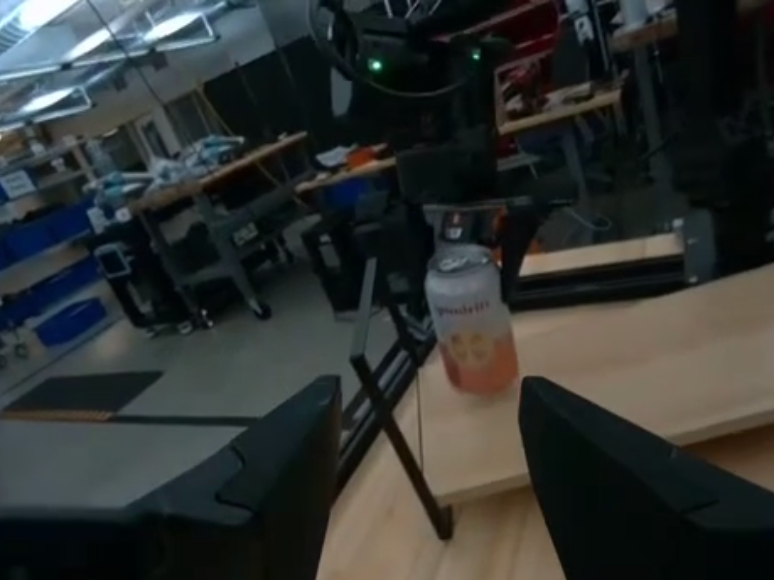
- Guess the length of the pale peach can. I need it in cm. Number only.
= 13.5
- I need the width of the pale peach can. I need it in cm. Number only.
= 6.1
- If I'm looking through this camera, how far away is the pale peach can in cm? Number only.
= 44.0
